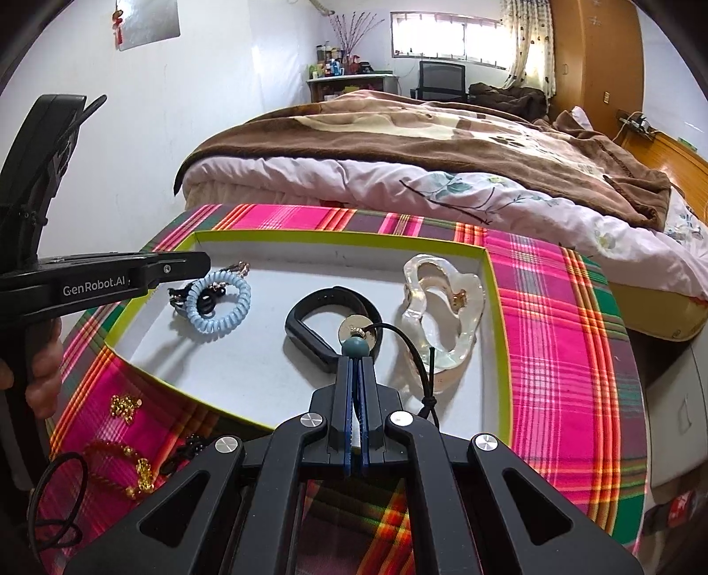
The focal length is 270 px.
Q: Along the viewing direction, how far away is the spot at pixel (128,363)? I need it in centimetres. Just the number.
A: 13.5
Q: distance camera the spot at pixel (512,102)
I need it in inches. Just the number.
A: 57.8
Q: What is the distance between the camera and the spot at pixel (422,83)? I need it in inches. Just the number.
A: 73.4
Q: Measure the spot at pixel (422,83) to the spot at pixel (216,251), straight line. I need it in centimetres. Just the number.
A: 262.1
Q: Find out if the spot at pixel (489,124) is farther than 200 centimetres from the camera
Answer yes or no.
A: no
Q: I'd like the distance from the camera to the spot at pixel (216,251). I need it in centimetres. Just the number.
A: 25.2
